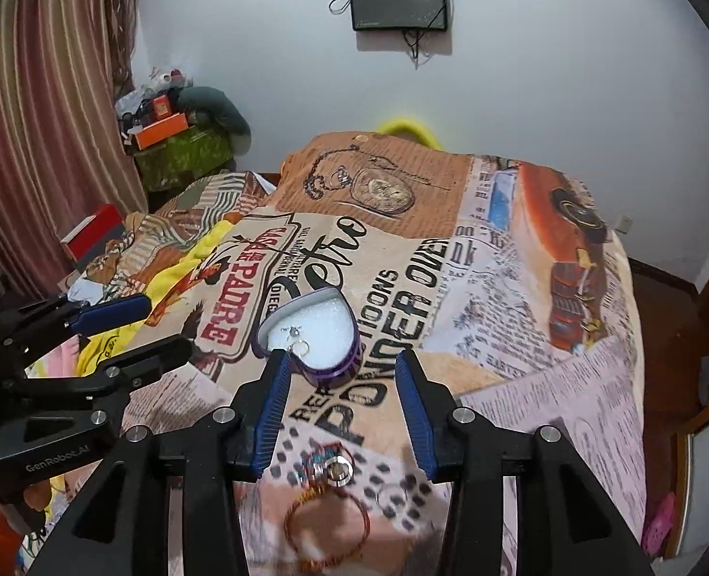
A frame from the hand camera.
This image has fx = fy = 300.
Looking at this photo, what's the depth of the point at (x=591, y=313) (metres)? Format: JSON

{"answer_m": 0.346}

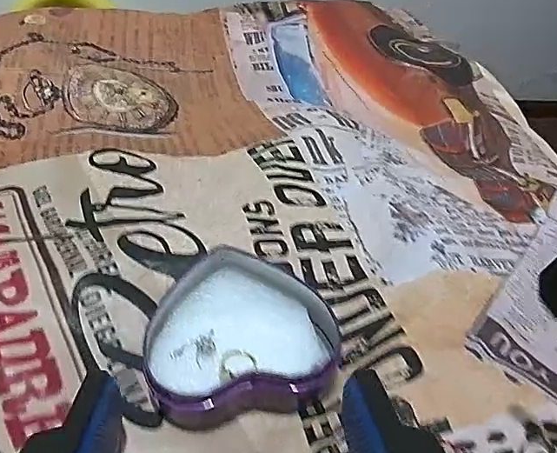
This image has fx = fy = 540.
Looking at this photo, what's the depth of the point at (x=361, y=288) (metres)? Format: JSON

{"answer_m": 0.340}

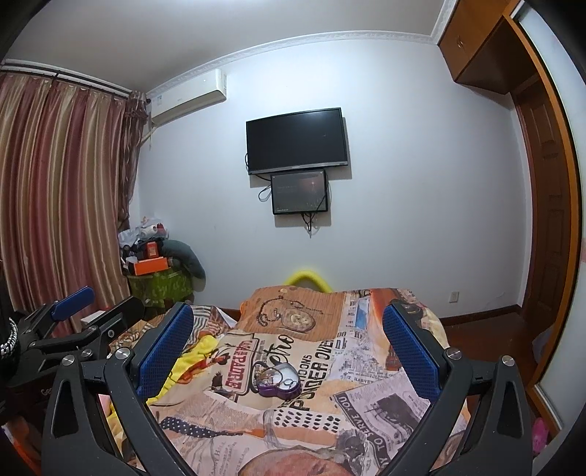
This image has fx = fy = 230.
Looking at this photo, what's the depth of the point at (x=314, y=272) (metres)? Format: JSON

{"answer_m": 1.675}

